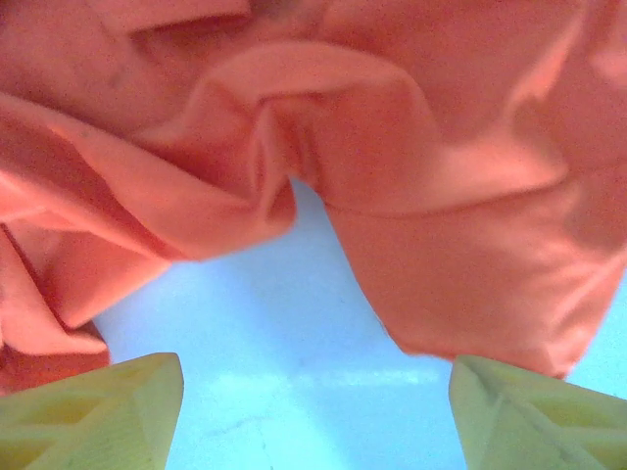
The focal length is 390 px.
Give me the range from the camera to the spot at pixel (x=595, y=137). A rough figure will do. Roughly 16 centimeters.
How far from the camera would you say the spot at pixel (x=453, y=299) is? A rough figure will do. Roughly 16 centimeters.
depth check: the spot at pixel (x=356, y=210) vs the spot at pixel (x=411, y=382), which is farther The spot at pixel (x=411, y=382).
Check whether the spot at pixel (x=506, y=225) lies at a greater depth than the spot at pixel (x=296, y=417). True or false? False.
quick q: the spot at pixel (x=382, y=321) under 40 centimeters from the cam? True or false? True.
